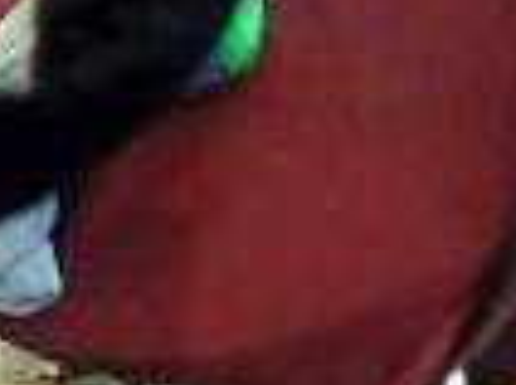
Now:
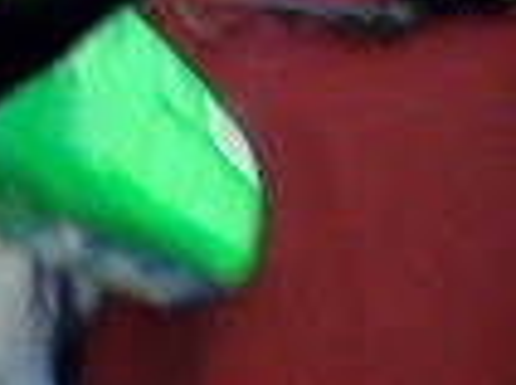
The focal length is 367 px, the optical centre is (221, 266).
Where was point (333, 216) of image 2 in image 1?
[330, 29]
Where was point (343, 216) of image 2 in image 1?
[339, 28]
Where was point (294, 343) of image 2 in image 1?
[294, 120]
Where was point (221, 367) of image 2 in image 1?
[223, 149]
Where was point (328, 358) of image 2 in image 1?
[326, 127]
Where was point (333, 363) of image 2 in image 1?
[331, 130]
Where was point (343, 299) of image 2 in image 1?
[339, 83]
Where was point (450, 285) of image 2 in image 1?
[433, 69]
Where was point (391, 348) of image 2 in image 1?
[384, 115]
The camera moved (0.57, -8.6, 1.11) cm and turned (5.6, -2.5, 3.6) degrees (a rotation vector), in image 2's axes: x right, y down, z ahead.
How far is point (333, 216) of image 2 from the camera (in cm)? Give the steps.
Match in image 1: (330, 29)
Lens distortion: too large to triangulate
Estimated depth ≈ 16.1 cm
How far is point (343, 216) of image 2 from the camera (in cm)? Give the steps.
Match in image 1: (339, 28)
Lens distortion: too large to triangulate
Estimated depth ≈ 15.8 cm
